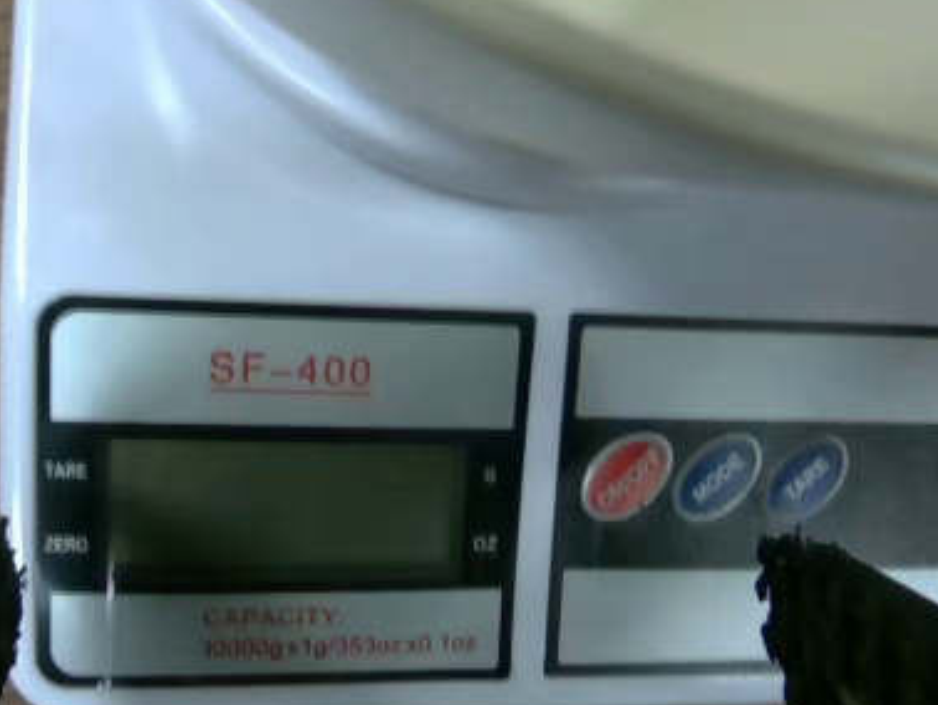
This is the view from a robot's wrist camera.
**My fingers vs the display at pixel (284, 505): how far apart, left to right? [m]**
0.017 meters to the left

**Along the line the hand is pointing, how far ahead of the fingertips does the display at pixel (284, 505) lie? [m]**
Roughly 0.018 meters

